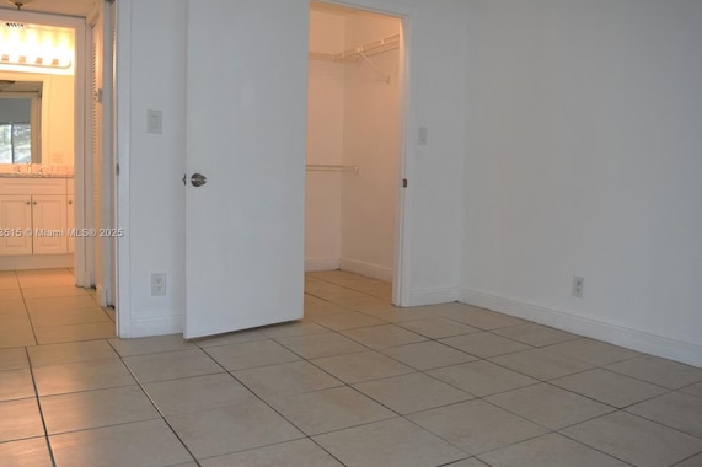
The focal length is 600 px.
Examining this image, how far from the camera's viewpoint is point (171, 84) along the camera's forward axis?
10.4 feet

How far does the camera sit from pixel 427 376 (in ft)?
8.72

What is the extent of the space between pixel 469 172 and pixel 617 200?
119 centimetres

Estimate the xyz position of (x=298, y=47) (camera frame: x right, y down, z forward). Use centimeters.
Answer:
(-30, -105, 339)

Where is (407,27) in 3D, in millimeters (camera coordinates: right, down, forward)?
(374, -1360, 3974)

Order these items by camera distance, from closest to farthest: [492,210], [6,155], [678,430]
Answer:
[678,430] < [492,210] < [6,155]

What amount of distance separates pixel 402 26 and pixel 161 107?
1.73 metres

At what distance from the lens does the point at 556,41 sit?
3.55 m

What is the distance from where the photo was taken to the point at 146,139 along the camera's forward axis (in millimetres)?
3163

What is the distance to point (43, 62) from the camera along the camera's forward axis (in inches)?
225

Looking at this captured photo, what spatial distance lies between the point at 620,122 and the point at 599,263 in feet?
2.54

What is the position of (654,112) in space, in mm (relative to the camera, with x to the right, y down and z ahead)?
(1532, -611, 3019)

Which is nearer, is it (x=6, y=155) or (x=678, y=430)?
(x=678, y=430)

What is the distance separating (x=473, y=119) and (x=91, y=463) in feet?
10.6

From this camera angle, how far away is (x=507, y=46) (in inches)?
154

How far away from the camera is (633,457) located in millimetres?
1906

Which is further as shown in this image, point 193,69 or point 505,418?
point 193,69

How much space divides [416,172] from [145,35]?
187 cm

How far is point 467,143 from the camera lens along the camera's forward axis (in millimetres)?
4224

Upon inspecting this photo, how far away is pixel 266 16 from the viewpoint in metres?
3.25

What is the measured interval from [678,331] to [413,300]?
1.65 meters

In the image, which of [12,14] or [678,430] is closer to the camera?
[678,430]

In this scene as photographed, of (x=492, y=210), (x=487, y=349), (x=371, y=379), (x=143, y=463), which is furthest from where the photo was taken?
(x=492, y=210)
